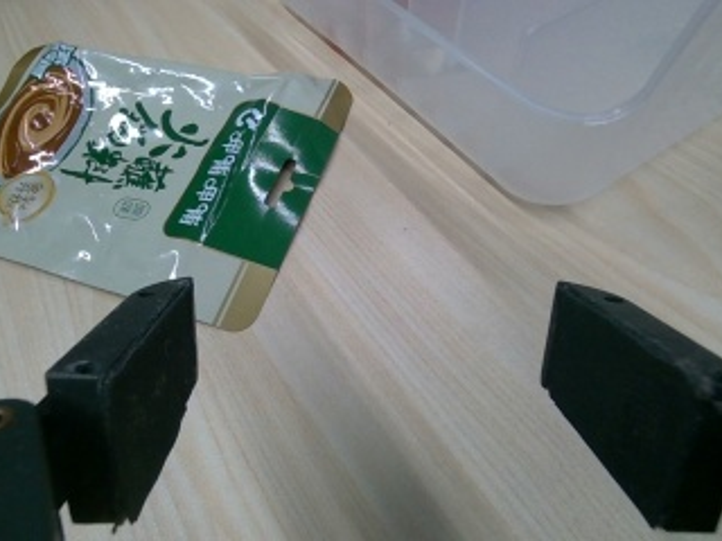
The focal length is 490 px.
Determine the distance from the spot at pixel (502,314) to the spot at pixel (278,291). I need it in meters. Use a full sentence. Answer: Measured in 3D, the distance from the spot at pixel (502,314) to the spot at pixel (278,291) is 0.077 meters.
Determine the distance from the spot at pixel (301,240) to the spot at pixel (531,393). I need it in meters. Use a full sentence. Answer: Measured in 3D, the distance from the spot at pixel (301,240) to the spot at pixel (531,393) is 0.095 meters.
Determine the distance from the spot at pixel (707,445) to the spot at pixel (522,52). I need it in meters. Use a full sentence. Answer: Measured in 3D, the distance from the spot at pixel (707,445) to the spot at pixel (522,52) is 0.209 meters.
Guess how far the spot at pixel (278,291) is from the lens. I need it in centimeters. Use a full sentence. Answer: The distance from the camera to the spot at pixel (278,291) is 17.4 centimeters.
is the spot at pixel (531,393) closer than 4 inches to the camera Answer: nope
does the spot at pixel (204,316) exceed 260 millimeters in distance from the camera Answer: nope
